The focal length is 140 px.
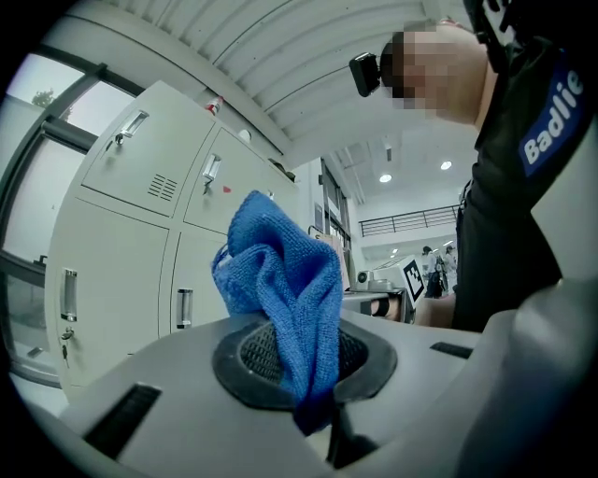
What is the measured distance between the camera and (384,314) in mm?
152

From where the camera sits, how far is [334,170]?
13.996 feet

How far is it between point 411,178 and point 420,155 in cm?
117.0

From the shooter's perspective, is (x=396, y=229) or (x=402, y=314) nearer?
(x=402, y=314)

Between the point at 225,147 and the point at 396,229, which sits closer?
the point at 225,147

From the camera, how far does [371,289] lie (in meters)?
0.18

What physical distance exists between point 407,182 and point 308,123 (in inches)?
202.10

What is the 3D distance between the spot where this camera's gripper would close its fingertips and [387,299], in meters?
0.12

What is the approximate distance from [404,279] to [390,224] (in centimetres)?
609.4

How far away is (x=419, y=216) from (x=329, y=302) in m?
6.31

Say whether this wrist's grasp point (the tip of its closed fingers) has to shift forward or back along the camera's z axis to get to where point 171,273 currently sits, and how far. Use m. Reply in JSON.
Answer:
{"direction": "forward", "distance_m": 0.168}

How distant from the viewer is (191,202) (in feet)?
1.13

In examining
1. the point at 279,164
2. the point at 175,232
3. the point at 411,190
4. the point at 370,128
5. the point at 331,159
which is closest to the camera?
the point at 175,232

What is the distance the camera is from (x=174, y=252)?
11.54 inches

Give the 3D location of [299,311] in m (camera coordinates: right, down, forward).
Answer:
(0.000, 0.047, 0.081)

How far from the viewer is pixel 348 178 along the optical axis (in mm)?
4939

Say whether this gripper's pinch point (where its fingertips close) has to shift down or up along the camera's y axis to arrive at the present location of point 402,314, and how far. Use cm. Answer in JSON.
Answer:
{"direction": "down", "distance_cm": 5.0}

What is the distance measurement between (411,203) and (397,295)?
615.5 cm

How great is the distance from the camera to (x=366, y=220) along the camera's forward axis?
223.05 inches

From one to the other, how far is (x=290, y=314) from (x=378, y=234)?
625.0cm

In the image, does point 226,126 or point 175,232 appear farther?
point 226,126

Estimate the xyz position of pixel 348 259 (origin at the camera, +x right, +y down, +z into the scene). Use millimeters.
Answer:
(662, 310, 1833)

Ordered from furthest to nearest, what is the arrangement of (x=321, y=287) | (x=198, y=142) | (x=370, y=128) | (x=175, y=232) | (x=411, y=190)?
(x=411, y=190) → (x=370, y=128) → (x=198, y=142) → (x=175, y=232) → (x=321, y=287)

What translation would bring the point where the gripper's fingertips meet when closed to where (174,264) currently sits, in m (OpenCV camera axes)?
(-0.330, 0.020, 0.178)

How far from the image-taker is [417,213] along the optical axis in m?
4.43

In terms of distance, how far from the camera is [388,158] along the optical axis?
3.82 metres

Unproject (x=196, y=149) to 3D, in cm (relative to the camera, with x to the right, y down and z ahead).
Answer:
(-34.0, -28.5, 36.0)
